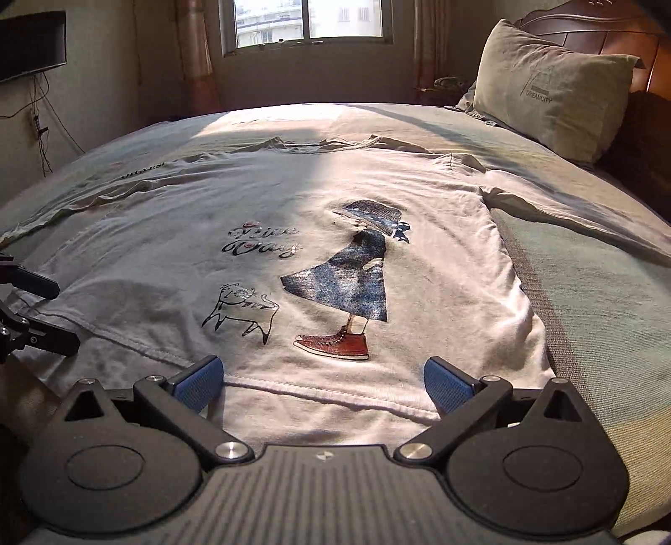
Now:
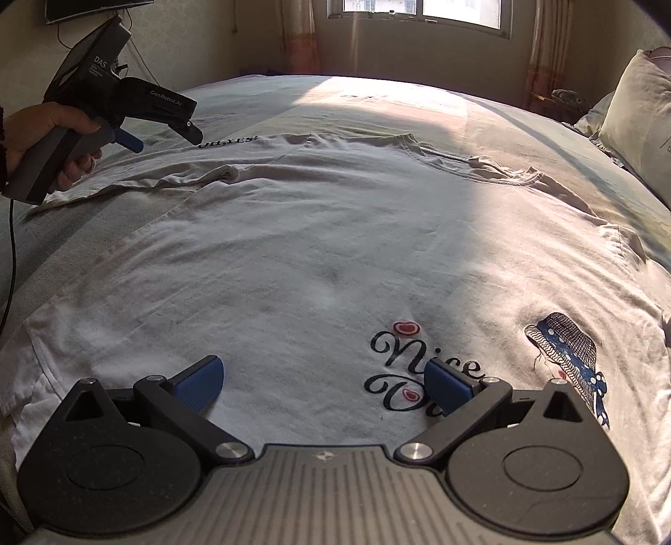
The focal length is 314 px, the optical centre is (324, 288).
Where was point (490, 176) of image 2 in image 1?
[334, 148]
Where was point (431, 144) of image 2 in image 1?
[294, 140]
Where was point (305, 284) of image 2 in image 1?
[193, 222]
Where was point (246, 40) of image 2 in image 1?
[151, 90]
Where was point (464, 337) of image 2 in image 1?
[287, 221]
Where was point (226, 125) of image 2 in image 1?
[141, 162]
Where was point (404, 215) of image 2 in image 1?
[260, 181]
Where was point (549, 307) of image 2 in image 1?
[357, 199]
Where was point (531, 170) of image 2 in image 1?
[373, 137]
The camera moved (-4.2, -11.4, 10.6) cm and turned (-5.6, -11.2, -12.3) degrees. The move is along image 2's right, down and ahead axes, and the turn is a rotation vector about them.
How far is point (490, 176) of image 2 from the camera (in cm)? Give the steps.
In image 1: (334, 148)
Lens distortion: too large to triangulate
Estimated depth ≈ 31.2 cm
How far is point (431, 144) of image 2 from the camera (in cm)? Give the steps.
In image 1: (294, 140)
Lens distortion: too large to triangulate
Estimated depth ≈ 40.2 cm
